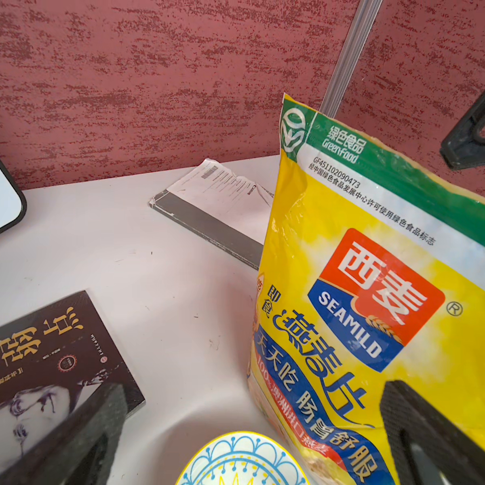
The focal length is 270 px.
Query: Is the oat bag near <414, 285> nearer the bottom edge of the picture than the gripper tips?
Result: No.
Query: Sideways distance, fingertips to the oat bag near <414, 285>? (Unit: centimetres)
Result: Roughly 8 cm to the right.
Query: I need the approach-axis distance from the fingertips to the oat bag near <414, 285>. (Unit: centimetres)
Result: Approximately 5 cm.
